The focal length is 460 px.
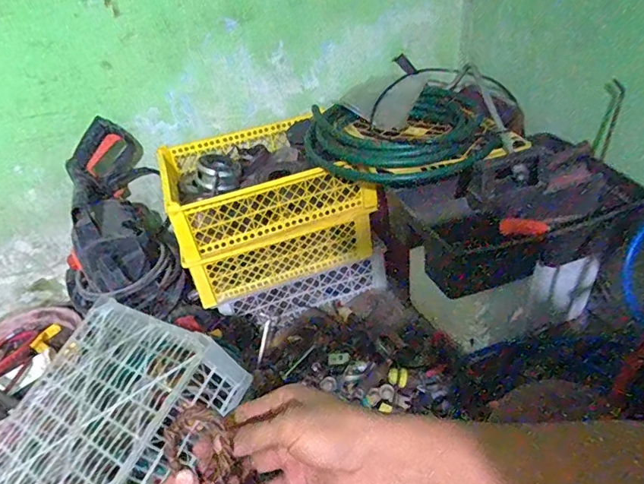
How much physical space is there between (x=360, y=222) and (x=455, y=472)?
29.55 inches

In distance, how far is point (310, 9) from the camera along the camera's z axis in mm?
1029

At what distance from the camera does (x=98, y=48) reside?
0.959 metres

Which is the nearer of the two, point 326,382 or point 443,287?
point 326,382

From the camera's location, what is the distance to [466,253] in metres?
0.926

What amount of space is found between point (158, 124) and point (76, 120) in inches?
6.79

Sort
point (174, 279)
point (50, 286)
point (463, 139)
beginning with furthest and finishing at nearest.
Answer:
point (50, 286) > point (174, 279) > point (463, 139)

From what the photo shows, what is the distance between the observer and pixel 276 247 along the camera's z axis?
1.012 m

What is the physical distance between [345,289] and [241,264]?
286 millimetres

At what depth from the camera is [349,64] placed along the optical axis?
1115 millimetres

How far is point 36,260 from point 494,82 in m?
1.187

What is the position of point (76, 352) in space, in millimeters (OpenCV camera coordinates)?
(-442, 200, 831)

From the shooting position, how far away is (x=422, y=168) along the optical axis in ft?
2.848

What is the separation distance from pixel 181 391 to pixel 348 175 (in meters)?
0.521

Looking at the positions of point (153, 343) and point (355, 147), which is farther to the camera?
point (355, 147)

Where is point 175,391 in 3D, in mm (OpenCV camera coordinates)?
(-223, 228, 702)

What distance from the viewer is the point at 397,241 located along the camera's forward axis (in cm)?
103.5

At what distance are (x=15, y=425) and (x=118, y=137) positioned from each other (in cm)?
60.3

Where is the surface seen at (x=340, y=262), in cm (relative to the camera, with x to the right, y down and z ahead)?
(4.5, 4.9, 110.1)

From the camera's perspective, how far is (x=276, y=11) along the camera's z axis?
101.2cm

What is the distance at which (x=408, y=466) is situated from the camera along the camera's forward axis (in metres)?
0.317

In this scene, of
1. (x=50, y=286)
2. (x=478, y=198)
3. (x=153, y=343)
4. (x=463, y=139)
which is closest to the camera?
(x=153, y=343)
